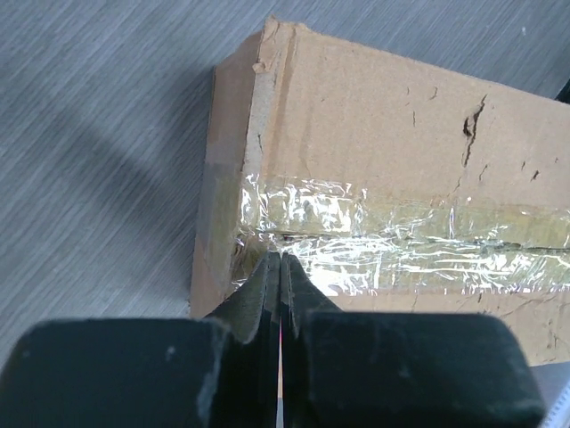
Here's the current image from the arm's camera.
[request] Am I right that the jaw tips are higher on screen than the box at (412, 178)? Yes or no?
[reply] No.
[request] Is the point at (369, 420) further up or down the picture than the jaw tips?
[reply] Down.
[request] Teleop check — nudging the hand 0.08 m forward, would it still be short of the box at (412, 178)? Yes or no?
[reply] No.
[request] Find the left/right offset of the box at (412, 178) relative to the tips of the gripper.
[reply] Right: 6.6 cm.
